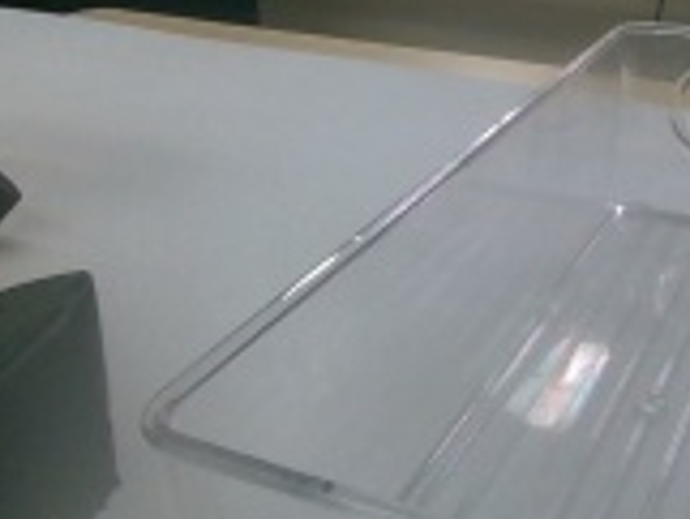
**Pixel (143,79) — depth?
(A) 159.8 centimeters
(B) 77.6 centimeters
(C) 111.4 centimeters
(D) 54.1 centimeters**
(D) 54.1 centimeters

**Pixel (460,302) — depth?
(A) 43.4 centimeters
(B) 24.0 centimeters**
(B) 24.0 centimeters

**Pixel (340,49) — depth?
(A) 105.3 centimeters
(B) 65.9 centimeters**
(B) 65.9 centimeters

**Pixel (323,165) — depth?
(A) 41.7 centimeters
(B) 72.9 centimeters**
(A) 41.7 centimeters

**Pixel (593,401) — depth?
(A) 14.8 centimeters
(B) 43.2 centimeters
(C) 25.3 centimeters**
(C) 25.3 centimeters

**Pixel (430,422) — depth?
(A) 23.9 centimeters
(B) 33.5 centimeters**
(A) 23.9 centimeters

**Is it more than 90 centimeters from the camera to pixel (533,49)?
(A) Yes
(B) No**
(A) Yes

